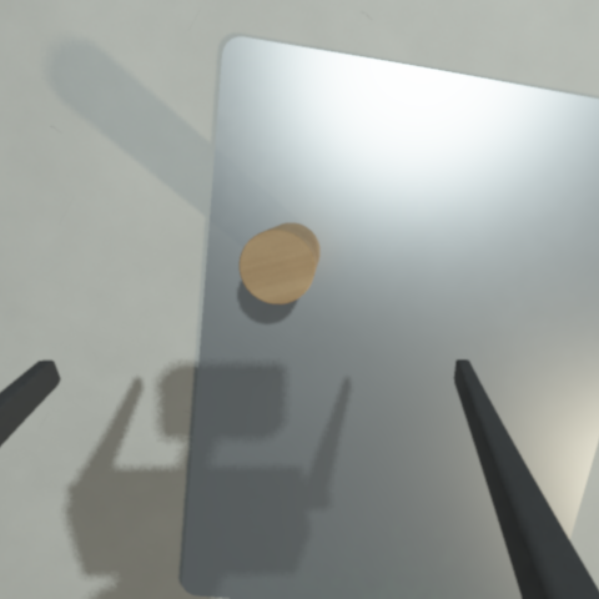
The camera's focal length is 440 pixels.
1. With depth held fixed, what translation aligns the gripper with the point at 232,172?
Left: 3.6 cm and up: 2.4 cm
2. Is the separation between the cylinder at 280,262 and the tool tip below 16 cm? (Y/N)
Y
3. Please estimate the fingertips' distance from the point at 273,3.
Approximately 18.7 cm
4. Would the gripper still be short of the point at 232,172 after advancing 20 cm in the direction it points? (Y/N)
N
